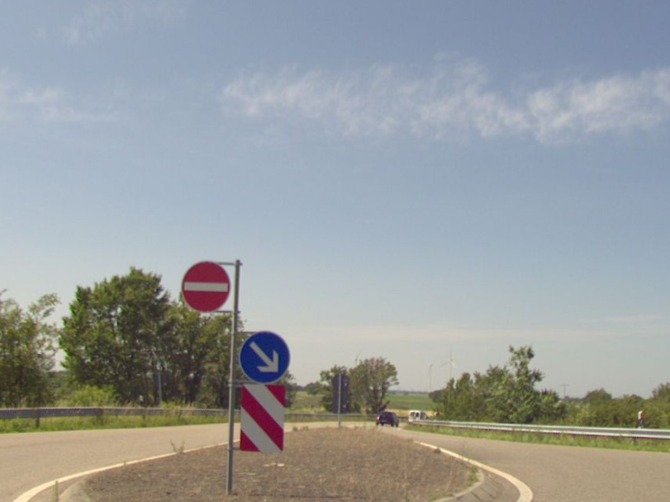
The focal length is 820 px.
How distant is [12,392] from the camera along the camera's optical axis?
3322 centimetres

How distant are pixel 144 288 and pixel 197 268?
37.0m

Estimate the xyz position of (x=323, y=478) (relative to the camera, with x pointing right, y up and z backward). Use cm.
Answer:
(-15, -292, -1064)

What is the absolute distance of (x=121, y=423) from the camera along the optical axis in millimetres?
29759

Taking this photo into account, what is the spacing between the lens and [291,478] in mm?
10824

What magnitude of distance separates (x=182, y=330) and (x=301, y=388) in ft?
132

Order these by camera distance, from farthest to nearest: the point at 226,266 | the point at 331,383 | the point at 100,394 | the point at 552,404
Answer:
the point at 552,404
the point at 100,394
the point at 226,266
the point at 331,383

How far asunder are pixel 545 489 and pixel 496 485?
67cm

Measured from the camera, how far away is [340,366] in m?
9.01

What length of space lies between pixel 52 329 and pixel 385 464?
27.4m

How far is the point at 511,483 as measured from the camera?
38.1ft

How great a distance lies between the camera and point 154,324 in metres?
45.8

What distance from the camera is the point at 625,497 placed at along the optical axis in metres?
10.4

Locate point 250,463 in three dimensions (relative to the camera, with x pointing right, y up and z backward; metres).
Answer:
(-1.35, -3.30, -12.88)

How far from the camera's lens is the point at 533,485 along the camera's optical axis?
38.4 feet

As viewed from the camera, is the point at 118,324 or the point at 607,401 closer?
the point at 607,401

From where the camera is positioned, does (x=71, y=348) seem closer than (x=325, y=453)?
No

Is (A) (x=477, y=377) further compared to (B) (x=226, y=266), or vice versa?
(A) (x=477, y=377)

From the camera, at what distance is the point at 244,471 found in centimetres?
1172

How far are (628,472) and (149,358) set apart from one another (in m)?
34.7

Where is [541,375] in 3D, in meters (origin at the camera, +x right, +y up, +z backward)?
(12.20, -7.17, -48.65)

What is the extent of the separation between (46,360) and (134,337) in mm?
8786

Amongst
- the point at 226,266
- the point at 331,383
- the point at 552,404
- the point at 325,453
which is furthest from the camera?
the point at 552,404
